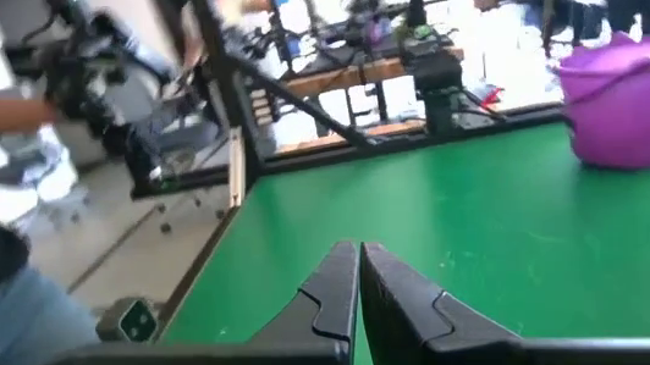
For my depth test, please say which of the spot at (513, 198) and the spot at (199, 27) is the farther object. Answer: The spot at (199, 27).
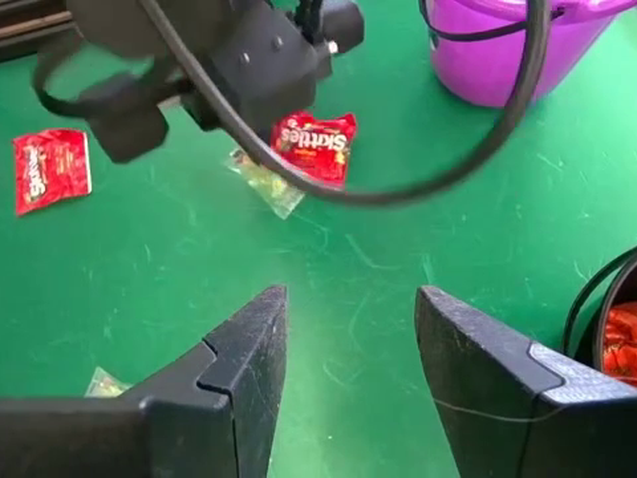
For my depth test, please say which of the spot at (125, 387) and the spot at (198, 355) is the farther object. Answer: The spot at (125, 387).
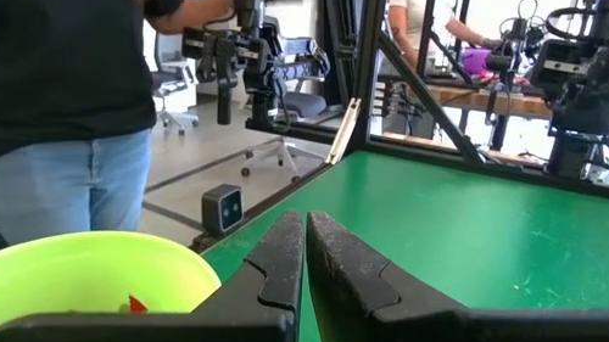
For my depth test, please say which of the spot at (487, 82) and the spot at (364, 262) is the farther object. Answer: The spot at (487, 82).
